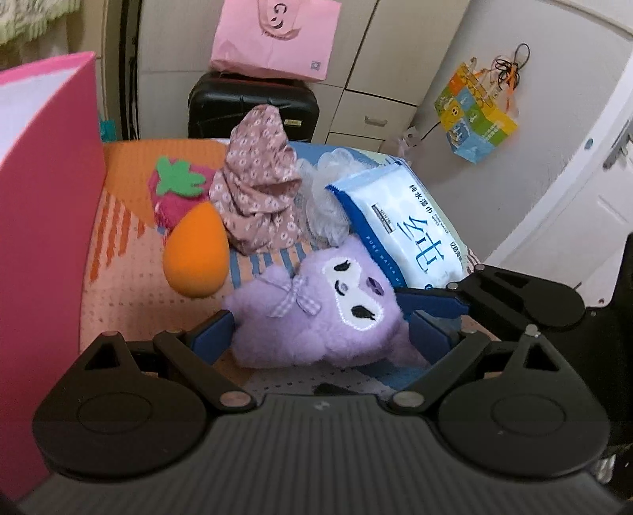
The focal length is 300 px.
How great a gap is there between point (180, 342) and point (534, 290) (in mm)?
187

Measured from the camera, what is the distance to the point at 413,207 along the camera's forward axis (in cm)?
21.5

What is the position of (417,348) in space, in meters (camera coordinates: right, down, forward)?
(0.045, 0.047, 0.125)

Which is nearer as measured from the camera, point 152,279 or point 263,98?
point 152,279

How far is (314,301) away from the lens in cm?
15.0

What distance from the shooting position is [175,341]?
86 millimetres

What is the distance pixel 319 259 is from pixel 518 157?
0.783m

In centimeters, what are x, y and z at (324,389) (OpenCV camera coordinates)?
(0.3, 8.2, 15.4)

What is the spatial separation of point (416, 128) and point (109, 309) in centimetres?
122.3

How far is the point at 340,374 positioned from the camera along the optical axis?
0.536ft

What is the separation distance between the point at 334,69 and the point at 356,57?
89mm

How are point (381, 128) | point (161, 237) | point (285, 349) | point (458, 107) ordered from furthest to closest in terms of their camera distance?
point (381, 128) → point (458, 107) → point (161, 237) → point (285, 349)

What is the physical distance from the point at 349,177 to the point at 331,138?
3.193ft

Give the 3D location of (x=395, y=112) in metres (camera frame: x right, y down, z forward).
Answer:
(0.306, -0.530, 1.075)

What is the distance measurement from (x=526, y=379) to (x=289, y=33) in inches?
32.87

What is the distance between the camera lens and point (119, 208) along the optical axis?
188mm

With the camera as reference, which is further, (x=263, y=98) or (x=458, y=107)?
(x=458, y=107)

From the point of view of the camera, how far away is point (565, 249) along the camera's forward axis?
803mm

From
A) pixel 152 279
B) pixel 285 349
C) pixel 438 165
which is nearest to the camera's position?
pixel 285 349

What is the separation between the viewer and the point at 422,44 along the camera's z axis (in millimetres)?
838

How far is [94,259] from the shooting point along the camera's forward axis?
15.6 cm

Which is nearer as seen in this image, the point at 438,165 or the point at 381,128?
the point at 438,165

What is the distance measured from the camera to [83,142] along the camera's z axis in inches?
5.45
